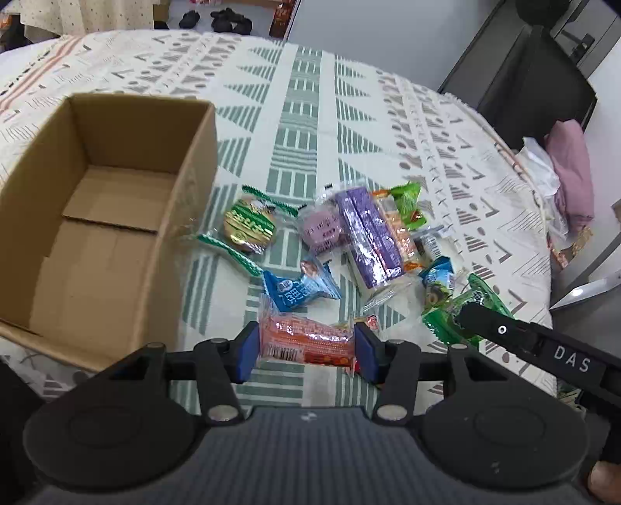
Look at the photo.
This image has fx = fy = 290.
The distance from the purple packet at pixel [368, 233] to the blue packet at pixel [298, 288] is 8.8 centimeters.
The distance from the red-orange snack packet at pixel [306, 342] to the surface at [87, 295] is 18.7 centimeters.
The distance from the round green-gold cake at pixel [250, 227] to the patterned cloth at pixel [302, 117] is 22.1 centimeters.
